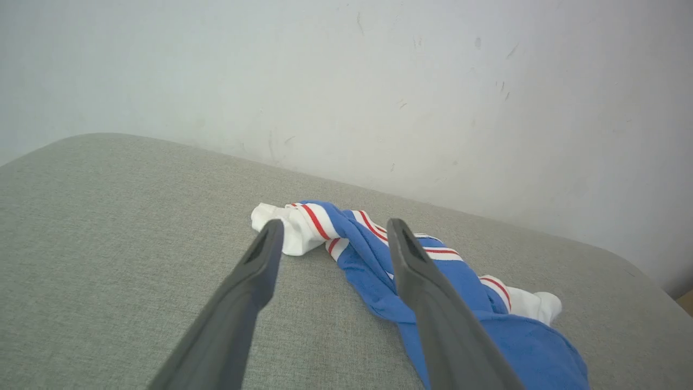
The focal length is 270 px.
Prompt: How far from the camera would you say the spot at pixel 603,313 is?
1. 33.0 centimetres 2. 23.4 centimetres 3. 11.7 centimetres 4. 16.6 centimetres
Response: 1

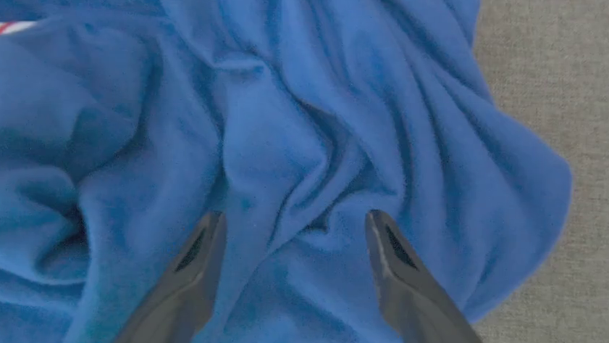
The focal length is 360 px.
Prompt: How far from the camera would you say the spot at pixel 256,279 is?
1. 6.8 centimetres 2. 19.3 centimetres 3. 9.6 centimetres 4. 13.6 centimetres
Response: 4

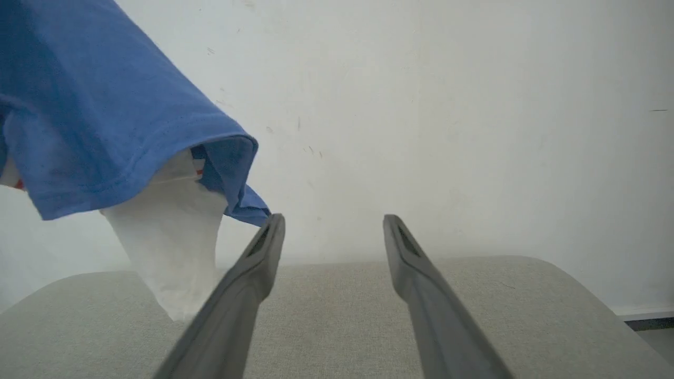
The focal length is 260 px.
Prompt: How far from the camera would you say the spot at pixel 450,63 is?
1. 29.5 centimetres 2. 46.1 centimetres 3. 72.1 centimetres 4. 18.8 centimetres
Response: 2

